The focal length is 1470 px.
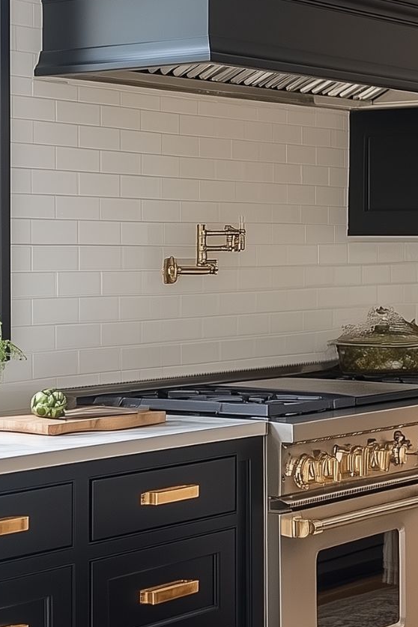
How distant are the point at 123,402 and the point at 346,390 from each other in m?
0.66

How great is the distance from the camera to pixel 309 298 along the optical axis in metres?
4.91

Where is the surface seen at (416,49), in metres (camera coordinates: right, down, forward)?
(0.62, -0.78, 4.32)

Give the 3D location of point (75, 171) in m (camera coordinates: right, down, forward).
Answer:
(-0.37, -0.39, 4.03)

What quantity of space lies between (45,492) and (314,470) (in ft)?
2.90

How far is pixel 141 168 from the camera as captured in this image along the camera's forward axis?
4.24 m

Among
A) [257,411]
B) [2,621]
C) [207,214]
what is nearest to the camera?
[2,621]

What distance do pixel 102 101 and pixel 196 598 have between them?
4.63ft

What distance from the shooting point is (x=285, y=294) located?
15.7 feet

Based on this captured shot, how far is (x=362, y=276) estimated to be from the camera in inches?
203

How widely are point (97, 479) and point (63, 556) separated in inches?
7.2

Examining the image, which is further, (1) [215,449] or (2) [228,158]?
(2) [228,158]

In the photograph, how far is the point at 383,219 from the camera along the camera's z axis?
198 inches

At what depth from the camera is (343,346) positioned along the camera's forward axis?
479cm

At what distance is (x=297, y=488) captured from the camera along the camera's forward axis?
374 centimetres

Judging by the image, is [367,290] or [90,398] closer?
[90,398]

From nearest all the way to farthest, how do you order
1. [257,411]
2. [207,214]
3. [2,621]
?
[2,621] < [257,411] < [207,214]

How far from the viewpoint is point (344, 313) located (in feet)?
16.7

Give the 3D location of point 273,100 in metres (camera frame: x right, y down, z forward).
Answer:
(0.20, -0.66, 4.53)

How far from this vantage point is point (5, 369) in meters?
3.84

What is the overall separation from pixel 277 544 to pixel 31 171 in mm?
1164

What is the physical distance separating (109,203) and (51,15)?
0.56 m

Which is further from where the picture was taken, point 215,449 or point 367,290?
point 367,290
